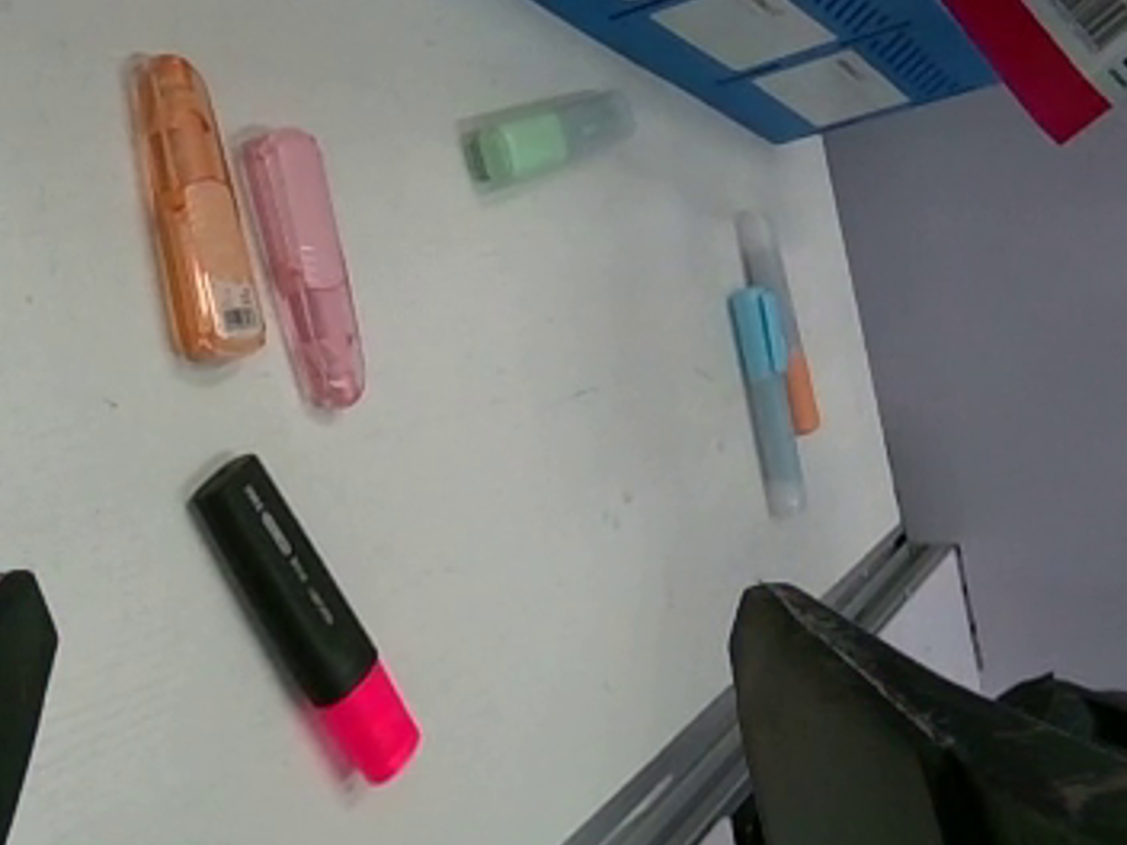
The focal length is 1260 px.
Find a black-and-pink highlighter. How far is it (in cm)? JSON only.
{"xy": [296, 600], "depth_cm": 35.5}
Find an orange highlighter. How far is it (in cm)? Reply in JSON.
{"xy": [203, 244], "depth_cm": 34.3}
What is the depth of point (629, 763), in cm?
51.2
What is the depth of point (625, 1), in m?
0.521
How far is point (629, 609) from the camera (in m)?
0.525
